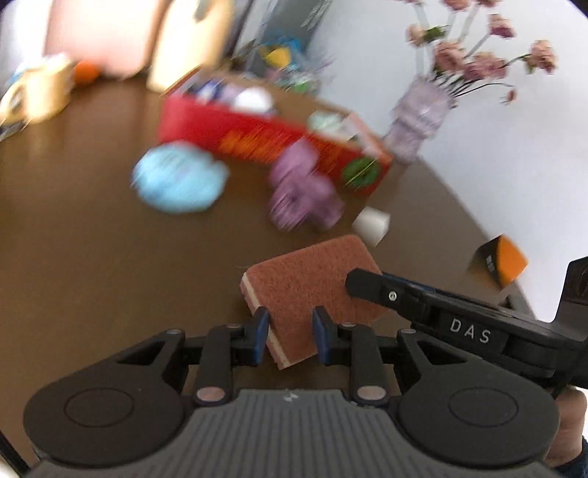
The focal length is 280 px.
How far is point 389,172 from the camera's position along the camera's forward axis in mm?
567

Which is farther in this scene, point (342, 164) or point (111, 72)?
point (111, 72)

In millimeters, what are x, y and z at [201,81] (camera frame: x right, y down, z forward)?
(-171, -308, 428)

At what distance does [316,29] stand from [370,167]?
115.36 inches

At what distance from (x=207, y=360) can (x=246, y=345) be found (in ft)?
0.066

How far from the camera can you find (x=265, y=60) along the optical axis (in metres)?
2.387

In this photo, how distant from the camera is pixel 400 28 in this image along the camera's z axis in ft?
3.402

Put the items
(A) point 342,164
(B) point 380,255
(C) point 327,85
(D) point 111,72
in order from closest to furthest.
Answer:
(B) point 380,255
(A) point 342,164
(D) point 111,72
(C) point 327,85

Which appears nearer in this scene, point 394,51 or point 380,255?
point 380,255

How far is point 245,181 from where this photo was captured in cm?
32.0

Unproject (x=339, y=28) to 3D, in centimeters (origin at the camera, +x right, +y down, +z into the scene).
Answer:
(38.7, -182.8, 174.6)

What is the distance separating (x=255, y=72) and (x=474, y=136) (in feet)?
8.868

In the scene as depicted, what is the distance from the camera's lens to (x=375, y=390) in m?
0.060

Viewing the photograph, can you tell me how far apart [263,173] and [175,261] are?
187 millimetres

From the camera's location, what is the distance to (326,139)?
1.092ft

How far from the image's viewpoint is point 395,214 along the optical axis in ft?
1.385

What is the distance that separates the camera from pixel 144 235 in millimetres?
212

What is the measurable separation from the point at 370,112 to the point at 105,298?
1410 mm

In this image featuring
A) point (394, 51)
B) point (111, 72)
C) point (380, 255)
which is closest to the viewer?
point (380, 255)

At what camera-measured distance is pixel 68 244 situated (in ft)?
0.559

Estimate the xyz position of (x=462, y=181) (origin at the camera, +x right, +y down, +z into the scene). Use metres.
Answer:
(0.512, -0.198, 0.700)

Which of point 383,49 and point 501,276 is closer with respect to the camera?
point 501,276

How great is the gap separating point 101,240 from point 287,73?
2.276 metres
